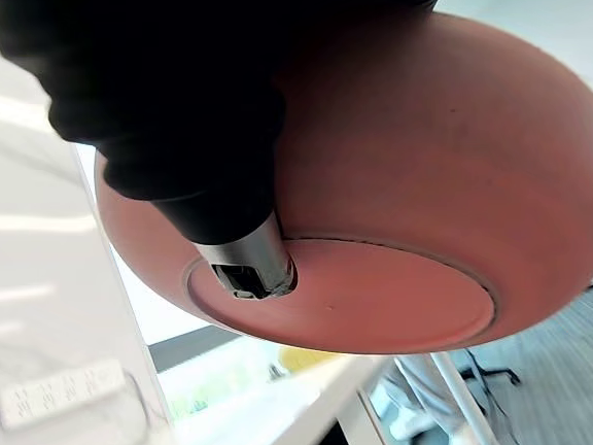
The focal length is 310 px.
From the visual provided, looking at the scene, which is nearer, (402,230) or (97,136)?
(97,136)

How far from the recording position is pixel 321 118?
7.6 centimetres

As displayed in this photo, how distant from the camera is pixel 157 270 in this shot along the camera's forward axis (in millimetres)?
135

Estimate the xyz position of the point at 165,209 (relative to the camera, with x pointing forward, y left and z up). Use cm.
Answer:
(6.7, 2.9, 0.3)

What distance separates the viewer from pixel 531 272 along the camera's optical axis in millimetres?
103

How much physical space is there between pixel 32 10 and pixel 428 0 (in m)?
0.073

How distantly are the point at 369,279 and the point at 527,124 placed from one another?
7.0cm

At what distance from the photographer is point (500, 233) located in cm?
9.2

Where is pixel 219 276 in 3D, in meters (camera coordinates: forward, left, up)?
(0.091, 0.023, -0.016)

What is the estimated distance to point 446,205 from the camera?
3.30 inches

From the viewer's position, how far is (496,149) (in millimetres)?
79

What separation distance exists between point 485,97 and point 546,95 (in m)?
0.018

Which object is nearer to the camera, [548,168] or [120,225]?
[548,168]

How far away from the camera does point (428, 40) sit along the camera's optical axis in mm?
75

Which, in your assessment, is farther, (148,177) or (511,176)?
(511,176)

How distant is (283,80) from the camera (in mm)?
74

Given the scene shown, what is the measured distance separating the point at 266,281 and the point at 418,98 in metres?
0.063

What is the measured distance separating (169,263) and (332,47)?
3.95 inches

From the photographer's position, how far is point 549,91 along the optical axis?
8.2 cm

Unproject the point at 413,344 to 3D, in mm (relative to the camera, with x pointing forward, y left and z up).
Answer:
(171, -63, -66)

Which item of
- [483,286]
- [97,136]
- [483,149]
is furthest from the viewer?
[483,286]

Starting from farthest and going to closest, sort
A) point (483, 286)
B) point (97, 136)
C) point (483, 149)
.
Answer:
point (483, 286), point (483, 149), point (97, 136)
